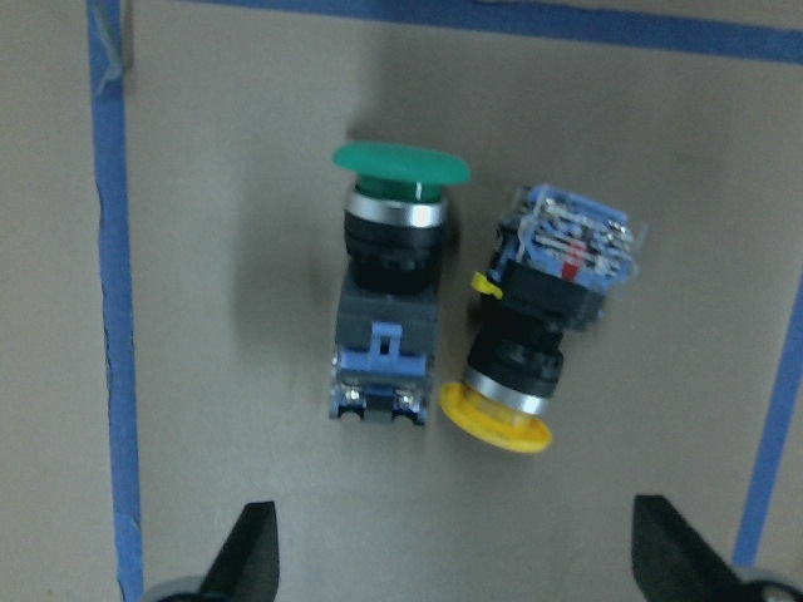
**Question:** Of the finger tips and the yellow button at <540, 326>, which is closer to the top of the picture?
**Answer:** the yellow button at <540, 326>

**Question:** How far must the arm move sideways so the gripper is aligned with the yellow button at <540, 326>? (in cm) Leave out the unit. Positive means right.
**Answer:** 3.2

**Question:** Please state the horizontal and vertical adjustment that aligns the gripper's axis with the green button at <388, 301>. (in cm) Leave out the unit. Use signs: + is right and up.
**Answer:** (-1.8, 5.5)

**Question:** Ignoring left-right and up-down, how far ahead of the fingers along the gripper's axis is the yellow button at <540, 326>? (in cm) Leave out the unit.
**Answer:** 3.8

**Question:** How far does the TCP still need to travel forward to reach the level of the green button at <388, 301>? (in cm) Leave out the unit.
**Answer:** 2.7

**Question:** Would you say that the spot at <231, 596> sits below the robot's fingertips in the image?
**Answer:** yes

